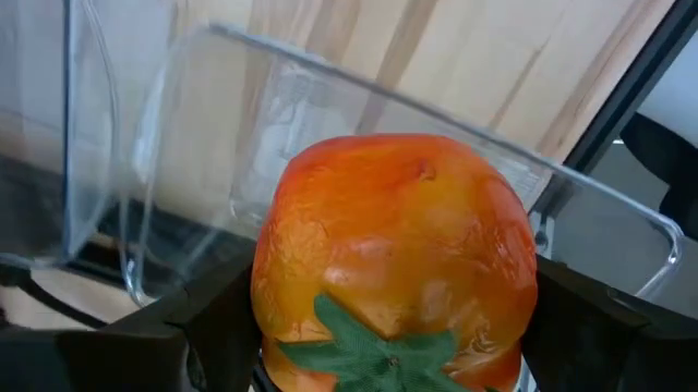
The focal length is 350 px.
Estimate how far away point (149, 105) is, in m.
0.241
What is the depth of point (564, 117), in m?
0.234
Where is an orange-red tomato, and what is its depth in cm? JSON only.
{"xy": [396, 233], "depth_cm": 6.8}
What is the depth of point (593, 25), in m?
0.209
